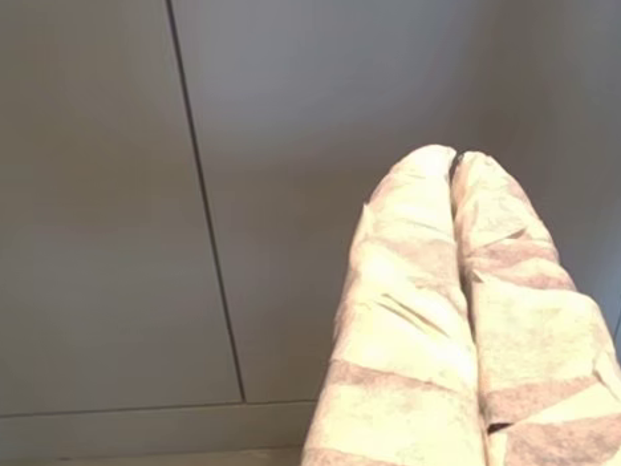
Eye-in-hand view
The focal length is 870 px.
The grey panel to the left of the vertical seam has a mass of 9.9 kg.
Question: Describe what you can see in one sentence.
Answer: Two gripper fingers wrapped in pale, tape-like material point toward flat grey panels separated by a dark vertical seam.

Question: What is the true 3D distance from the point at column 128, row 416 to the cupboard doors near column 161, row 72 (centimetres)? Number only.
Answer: 51.8

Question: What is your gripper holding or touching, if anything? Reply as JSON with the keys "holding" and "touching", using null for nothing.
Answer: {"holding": null, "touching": null}

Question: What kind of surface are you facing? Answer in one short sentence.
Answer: I am facing smooth, flat grey panels that look like cupboard doors.

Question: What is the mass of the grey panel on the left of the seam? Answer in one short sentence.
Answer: The left grey panel has a mass of 9.9 kg.

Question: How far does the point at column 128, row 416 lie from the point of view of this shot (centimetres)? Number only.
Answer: 111.8

